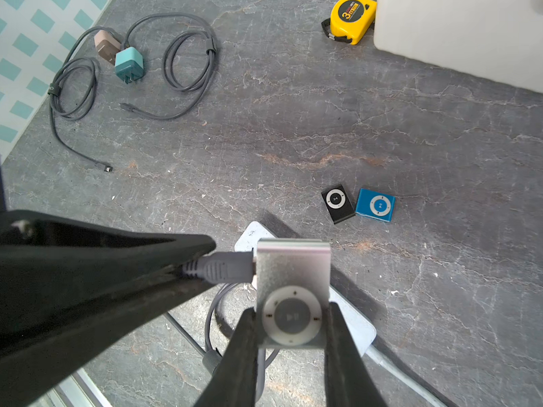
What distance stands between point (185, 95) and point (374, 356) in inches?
17.20

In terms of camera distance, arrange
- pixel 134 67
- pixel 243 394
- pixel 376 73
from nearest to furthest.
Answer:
1. pixel 243 394
2. pixel 376 73
3. pixel 134 67

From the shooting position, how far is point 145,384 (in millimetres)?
312

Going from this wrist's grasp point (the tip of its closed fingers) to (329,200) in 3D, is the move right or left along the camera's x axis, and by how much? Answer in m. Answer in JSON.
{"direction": "right", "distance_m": 0.065}

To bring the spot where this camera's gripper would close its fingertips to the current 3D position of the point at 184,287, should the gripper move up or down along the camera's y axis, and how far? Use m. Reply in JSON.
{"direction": "up", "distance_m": 0.018}

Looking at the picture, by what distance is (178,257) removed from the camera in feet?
0.29

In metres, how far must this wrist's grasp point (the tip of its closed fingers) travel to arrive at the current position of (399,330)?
0.21

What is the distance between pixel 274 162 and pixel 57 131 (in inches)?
17.83

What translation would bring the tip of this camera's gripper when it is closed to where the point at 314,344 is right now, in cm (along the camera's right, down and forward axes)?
(1.0, 0.3, -0.8)

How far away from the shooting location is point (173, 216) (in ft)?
1.15

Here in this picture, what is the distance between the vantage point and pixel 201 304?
1.021 feet

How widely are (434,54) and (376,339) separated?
31.7cm

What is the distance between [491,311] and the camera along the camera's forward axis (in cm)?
21.9

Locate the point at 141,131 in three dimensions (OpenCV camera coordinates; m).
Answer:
(-0.224, -0.117, 0.406)

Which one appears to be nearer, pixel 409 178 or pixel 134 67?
pixel 409 178

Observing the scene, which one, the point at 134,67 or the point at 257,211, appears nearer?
the point at 257,211

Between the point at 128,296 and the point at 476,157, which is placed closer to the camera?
the point at 128,296

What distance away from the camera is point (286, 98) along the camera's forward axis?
1.097ft

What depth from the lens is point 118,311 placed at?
76 millimetres

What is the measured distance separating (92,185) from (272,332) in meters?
0.45

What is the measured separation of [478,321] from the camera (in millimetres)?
220

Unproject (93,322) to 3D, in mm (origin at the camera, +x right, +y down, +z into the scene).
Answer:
(-52, 33, 71)

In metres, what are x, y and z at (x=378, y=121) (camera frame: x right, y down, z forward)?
(0.141, -0.100, 0.287)

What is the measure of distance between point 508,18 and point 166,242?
0.32m

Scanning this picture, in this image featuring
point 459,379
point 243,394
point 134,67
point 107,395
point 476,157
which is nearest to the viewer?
point 243,394

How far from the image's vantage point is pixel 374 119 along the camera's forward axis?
0.951 ft

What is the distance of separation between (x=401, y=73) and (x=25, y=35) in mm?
736
